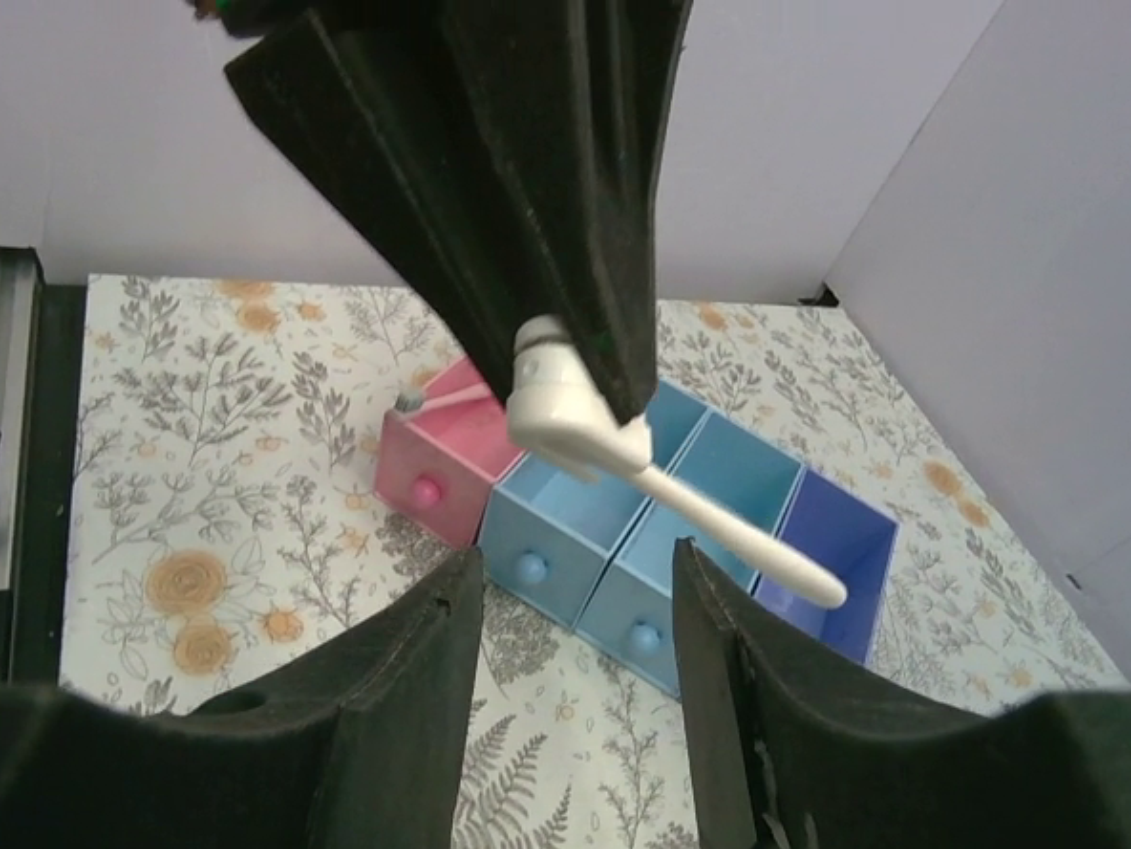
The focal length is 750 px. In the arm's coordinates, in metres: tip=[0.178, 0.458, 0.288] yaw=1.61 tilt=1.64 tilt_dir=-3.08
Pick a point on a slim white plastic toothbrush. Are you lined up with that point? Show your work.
Slim white plastic toothbrush: at (558, 419)
Spot straight below the gripper: (576, 563)
Gap right in the image ≈ -0.014 m
Gap up in the image ≈ 0.002 m
Image right, in the arm's axes = (cos(yaw), sin(yaw)) = (cos(1.61), sin(1.61)) = (-0.039, 0.999)
Image up, in the arm's axes = (-sin(yaw), cos(yaw)) = (-0.999, -0.039)
Move = gap right · image right + gap up · image up = -0.014 · (-0.039, 0.999) + 0.002 · (-0.999, -0.039) = (-0.001, -0.014) m
New position = tip + move = (0.178, 0.458) + (-0.001, -0.014) = (0.177, 0.444) m
Distance to move = √((-0.001)² + (-0.014)²) = 0.014 m
Lined up (within 0.02 m)? 0.014 < 0.02, so yes
